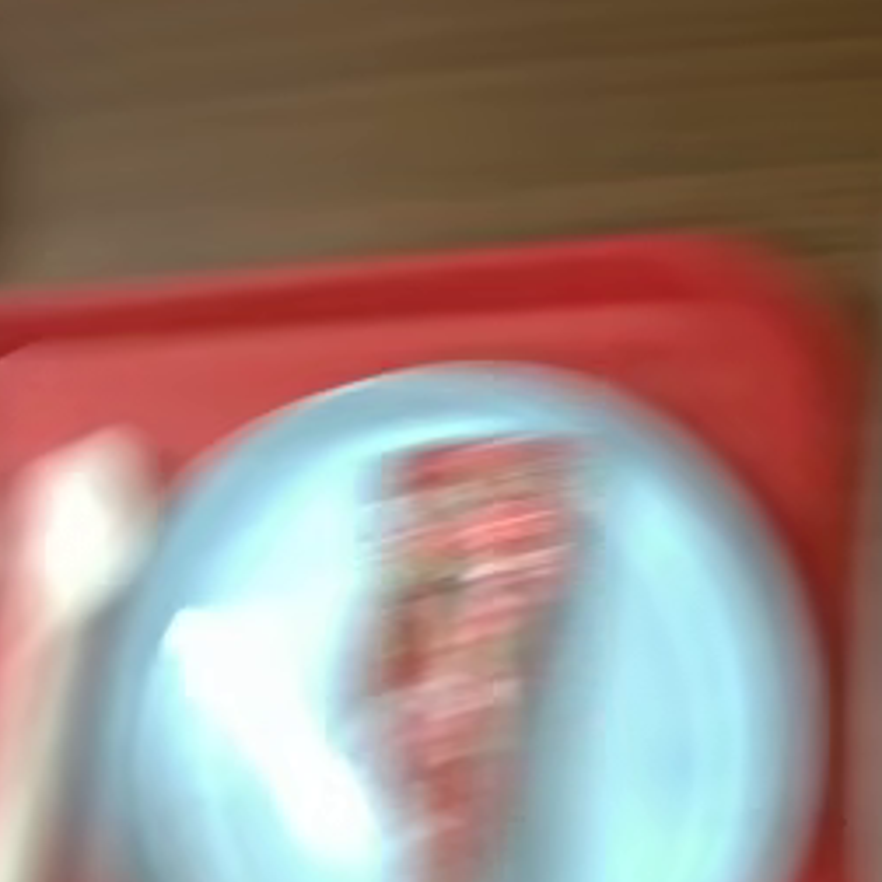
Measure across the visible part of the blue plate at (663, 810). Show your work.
True size ≈ 18.9 cm
Edges: (125, 852), (806, 625)
Apparent size = √((806 - 125)² + (852 - 625)²) = 718 px
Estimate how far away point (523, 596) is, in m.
0.293
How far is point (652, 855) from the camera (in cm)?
26.9
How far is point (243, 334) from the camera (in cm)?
32.7
